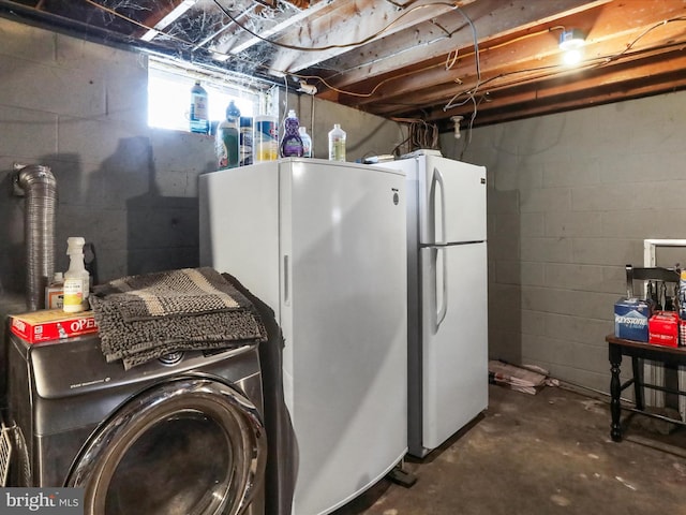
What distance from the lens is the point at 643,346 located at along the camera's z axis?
7.73ft

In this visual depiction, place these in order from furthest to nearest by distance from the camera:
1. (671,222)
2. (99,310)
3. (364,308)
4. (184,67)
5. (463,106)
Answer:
(463,106) → (671,222) → (184,67) → (364,308) → (99,310)

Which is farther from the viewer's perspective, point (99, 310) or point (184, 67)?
point (184, 67)

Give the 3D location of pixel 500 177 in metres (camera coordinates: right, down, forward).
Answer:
(1.37, -0.70, 3.56)

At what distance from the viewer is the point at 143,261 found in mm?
2068

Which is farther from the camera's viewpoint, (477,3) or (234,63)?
(234,63)

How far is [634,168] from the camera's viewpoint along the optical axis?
9.55 ft

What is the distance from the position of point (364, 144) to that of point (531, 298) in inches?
74.1

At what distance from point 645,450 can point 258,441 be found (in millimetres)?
2245

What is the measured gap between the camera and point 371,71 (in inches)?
97.7

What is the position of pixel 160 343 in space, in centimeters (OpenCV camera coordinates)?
(-56, 27, 126)

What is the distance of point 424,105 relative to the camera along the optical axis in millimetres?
3266

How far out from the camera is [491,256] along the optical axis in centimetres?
364

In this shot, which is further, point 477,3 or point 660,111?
point 660,111

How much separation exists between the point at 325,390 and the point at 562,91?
2670 mm

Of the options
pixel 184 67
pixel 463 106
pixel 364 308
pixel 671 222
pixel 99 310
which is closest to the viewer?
pixel 99 310

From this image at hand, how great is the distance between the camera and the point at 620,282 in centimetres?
299

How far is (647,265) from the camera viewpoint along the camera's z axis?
2.80m

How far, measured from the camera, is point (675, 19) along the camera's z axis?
188 cm

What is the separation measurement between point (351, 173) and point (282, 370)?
842mm

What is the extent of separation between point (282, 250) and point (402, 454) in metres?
1.23

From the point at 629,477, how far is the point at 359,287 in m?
1.73

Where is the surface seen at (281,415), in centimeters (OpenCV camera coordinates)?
(-24, 61, 159)
